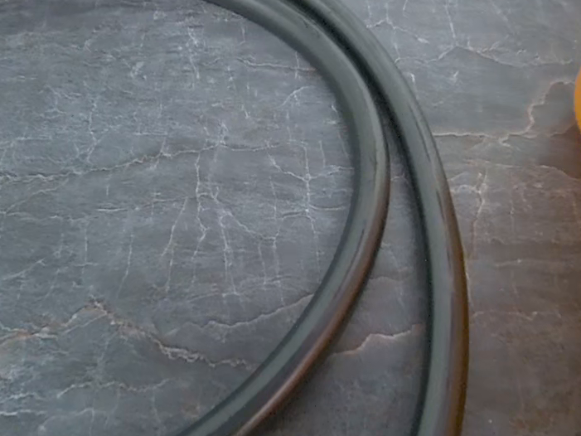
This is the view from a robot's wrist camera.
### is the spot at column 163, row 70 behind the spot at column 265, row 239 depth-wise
yes

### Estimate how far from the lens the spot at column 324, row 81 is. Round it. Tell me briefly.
0.26 m from the camera.

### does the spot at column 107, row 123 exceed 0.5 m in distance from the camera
no

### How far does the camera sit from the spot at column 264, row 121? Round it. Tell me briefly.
Looks like 0.25 m.

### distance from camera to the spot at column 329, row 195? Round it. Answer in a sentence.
It's 0.23 m away.

